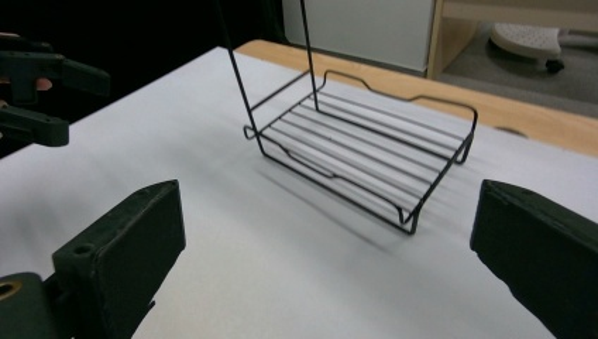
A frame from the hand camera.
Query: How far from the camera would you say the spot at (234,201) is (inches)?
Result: 13.1in
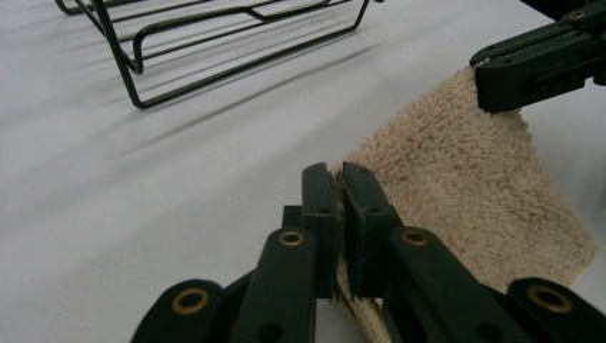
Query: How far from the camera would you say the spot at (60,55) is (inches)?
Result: 7.6in
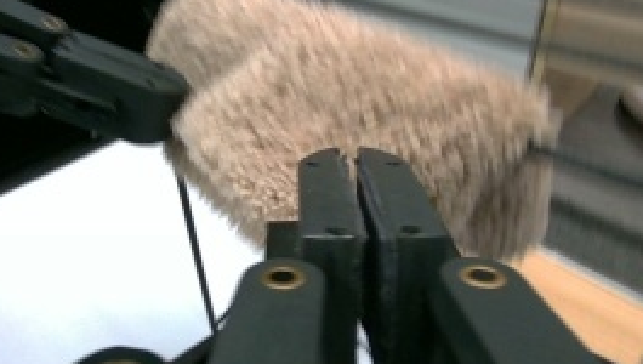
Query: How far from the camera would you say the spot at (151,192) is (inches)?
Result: 21.0in
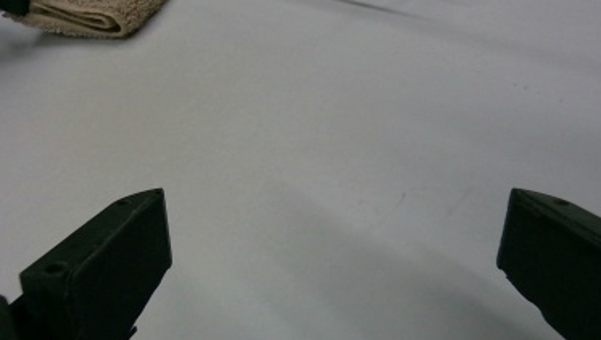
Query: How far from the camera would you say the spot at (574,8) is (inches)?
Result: 7.2in
